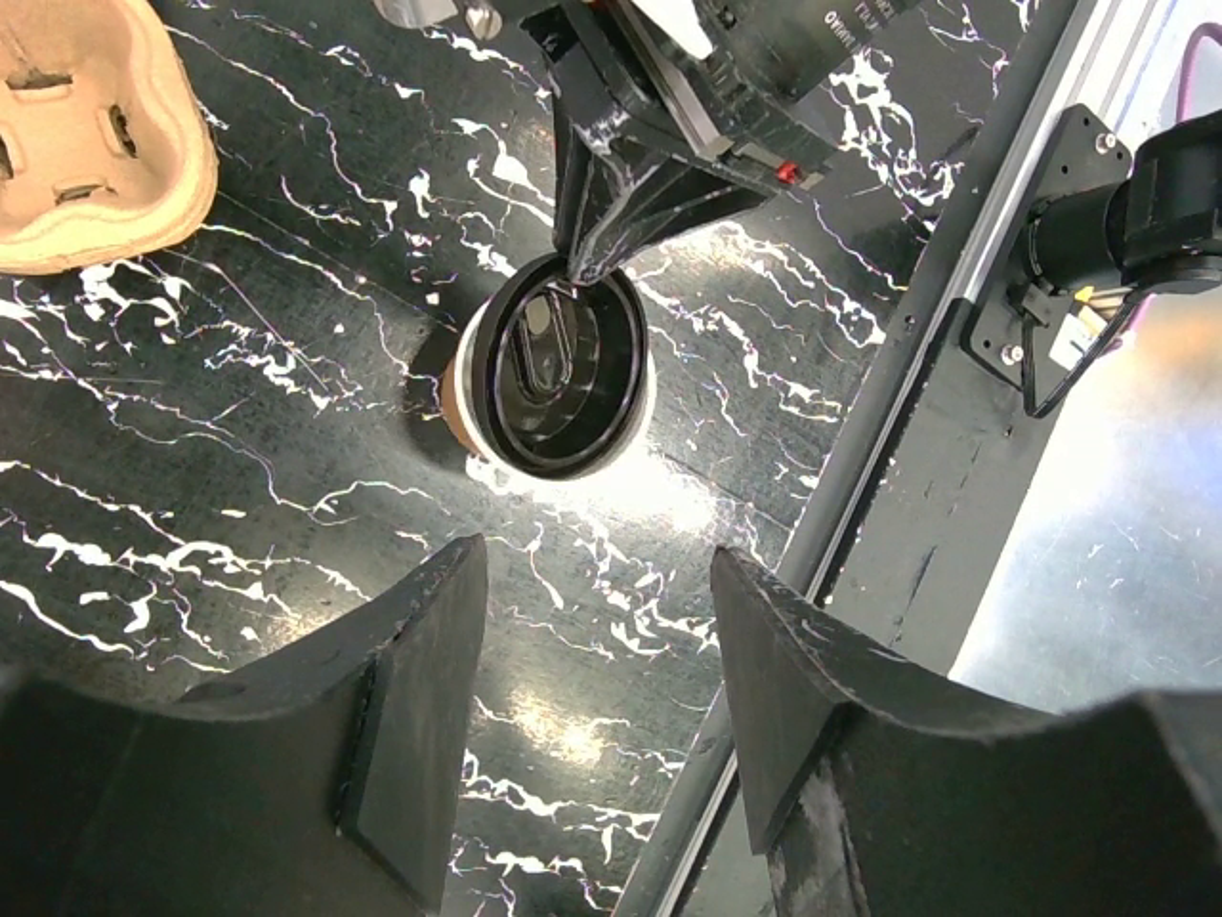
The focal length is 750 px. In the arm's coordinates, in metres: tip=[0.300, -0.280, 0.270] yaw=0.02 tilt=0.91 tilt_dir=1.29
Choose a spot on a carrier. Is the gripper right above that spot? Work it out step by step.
Carrier: pixel (77, 134)
Spot straight below the gripper: (436, 495)
Error right in the image: about -0.151 m
Error up in the image: about 0.151 m
Image right, in the arm's axes = (cos(yaw), sin(yaw)) = (cos(0.02), sin(0.02)) = (1.000, 0.020)
Image up, in the arm's axes = (-sin(yaw), cos(yaw)) = (-0.020, 1.000)
Move = error right * image right + error up * image up = -0.151 * (1.000, 0.020) + 0.151 * (-0.020, 1.000) = (-0.154, 0.148) m
Target = tip + move = (0.300, -0.280) + (-0.154, 0.148) = (0.146, -0.132) m
Length of the move = sqrt((-0.154)^2 + 0.148^2) = 0.214 m
Lined up (within 0.02 m)? 0.214 >= 0.02, so no
